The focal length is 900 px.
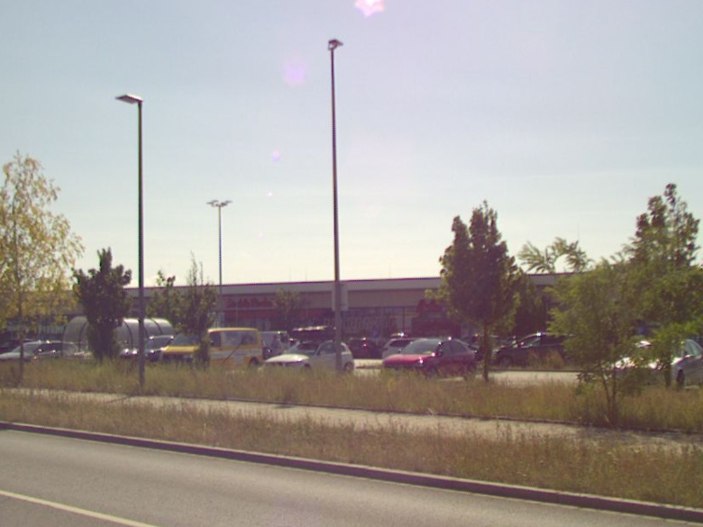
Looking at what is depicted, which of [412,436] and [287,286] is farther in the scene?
[287,286]

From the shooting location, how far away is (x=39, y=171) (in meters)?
28.0

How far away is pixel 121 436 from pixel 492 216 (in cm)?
1466

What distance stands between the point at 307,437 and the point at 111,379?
13303mm

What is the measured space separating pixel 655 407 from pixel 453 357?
15172mm

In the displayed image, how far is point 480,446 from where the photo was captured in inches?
461

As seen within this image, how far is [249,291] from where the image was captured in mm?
76796

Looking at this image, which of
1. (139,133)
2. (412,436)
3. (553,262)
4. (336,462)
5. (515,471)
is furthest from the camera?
(139,133)

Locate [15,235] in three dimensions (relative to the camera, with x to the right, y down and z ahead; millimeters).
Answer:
(-10644, -872, 27499)

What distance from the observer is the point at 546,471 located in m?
9.60

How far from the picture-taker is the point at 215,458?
1137cm

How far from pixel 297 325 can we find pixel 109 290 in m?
40.9

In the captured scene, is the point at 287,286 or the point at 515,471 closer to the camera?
the point at 515,471

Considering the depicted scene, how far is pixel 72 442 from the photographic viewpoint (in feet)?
42.5

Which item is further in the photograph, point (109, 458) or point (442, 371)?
point (442, 371)

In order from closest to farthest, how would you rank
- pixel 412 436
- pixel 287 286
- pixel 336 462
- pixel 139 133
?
pixel 336 462 < pixel 412 436 < pixel 139 133 < pixel 287 286

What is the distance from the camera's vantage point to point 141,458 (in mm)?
11244

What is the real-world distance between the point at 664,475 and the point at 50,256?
917 inches

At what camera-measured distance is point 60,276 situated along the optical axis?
28.1 metres

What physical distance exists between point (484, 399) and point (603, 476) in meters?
7.25

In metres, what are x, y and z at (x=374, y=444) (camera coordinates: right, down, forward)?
(0.30, 2.50, 12.82)

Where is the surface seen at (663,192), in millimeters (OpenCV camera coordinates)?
(7017, -1535, 21790)

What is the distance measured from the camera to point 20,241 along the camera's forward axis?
27173 millimetres
